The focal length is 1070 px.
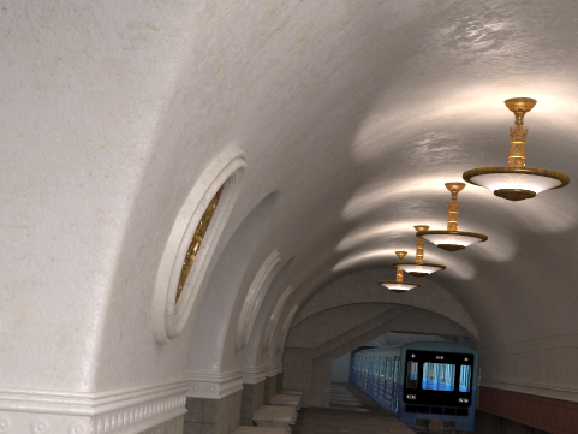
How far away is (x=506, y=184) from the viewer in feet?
32.3

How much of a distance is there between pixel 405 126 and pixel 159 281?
17.3ft

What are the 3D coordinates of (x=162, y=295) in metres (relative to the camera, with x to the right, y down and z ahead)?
(-0.68, 0.43, 5.81)

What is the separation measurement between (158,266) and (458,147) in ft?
23.8

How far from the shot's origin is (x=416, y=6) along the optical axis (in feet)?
21.9

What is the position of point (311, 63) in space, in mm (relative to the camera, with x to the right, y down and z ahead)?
(139, -906, 6408)

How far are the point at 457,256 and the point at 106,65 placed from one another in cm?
1908

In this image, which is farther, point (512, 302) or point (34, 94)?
point (512, 302)

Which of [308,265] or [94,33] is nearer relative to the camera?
[94,33]

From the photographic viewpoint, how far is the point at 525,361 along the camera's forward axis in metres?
23.0

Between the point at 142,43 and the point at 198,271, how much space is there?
2.77 metres

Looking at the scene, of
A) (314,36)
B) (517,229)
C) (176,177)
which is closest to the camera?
(176,177)

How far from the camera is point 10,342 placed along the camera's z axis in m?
4.63

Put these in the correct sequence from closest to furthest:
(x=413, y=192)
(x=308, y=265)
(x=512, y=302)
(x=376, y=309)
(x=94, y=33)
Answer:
(x=94, y=33) < (x=413, y=192) < (x=308, y=265) < (x=512, y=302) < (x=376, y=309)

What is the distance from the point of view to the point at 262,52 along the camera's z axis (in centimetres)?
535

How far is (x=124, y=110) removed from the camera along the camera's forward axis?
4399 millimetres

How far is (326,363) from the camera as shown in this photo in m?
31.3

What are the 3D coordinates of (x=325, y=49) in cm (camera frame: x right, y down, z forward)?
(22, -98, 636)

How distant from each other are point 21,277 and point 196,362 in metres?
6.05

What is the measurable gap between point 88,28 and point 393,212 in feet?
44.5

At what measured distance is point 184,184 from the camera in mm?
5538

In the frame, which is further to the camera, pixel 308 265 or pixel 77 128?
pixel 308 265

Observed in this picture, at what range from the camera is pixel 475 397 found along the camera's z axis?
95.0 feet
